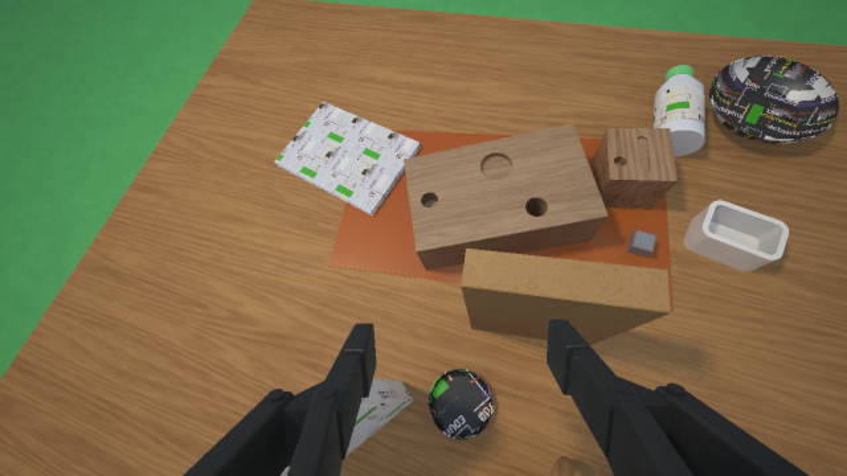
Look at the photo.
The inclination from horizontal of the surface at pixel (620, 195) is 90°.
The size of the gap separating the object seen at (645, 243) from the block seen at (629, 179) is 1.4 inches.
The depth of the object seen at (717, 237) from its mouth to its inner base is 1.4 inches.
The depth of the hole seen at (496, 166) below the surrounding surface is 0.3 inches.
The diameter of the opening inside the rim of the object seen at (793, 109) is 4.9 inches.
